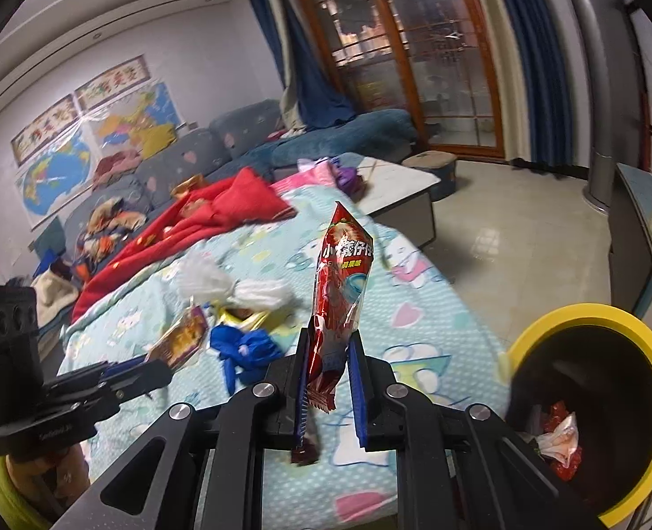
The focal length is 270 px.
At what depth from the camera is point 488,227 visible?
46.81 inches

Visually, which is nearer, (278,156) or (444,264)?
(444,264)

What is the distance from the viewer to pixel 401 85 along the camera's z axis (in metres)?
2.016

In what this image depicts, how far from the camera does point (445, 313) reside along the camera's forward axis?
234 mm

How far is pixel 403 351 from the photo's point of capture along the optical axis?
0.707 feet

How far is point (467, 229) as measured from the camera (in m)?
1.231

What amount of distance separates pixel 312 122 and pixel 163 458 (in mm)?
2602

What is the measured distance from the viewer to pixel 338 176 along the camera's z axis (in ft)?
2.639

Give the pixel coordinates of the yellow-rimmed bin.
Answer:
(598,317)

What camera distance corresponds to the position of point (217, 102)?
2612 mm

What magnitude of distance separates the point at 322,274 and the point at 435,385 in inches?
5.35

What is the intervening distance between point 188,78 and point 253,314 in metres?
3.311

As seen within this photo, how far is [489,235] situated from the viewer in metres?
1.141

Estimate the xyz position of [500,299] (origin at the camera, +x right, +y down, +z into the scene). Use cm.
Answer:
(64.5, 12.6, 85.5)

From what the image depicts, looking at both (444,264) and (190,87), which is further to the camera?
(190,87)

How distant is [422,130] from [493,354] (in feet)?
8.111

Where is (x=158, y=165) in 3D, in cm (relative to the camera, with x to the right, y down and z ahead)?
(-161.1, -95.9, 212.7)

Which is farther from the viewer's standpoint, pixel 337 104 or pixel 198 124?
pixel 198 124
